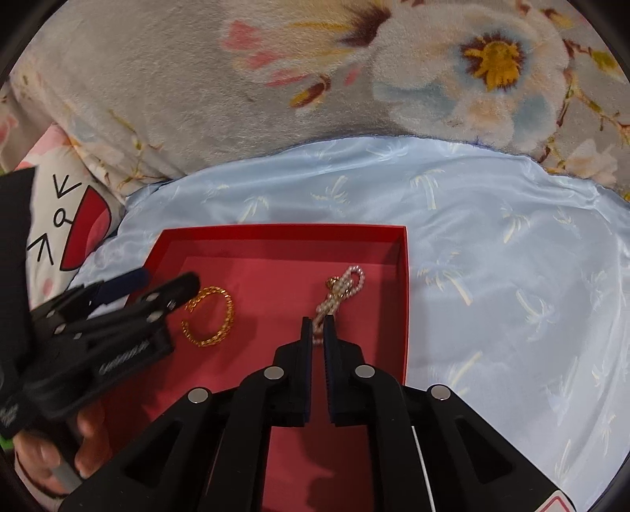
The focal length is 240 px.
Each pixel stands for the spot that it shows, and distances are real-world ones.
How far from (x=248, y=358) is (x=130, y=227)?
29.9 centimetres

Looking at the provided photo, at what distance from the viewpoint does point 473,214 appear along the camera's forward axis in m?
0.180

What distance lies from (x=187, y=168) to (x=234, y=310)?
0.272 meters

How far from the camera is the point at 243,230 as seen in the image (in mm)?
202

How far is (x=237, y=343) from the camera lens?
0.629 feet

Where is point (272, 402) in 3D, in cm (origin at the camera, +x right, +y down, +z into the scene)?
(-1.4, 4.4, 6.9)

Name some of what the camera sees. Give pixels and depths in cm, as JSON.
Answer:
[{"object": "blue satin sheet", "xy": [491, 244], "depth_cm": 16.8}]

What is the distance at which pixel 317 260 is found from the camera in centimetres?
21.6

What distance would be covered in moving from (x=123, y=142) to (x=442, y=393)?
49.2cm

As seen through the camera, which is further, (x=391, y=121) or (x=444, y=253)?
(x=391, y=121)

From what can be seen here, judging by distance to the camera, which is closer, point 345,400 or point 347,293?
point 345,400

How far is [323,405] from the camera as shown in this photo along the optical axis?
0.153 m

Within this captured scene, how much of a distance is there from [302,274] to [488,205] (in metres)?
0.185

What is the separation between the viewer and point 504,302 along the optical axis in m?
0.153

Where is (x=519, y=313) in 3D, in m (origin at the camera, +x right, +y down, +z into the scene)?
(0.165, 0.039, 0.145)

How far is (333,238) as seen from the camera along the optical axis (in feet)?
0.617

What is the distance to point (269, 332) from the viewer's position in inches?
7.56
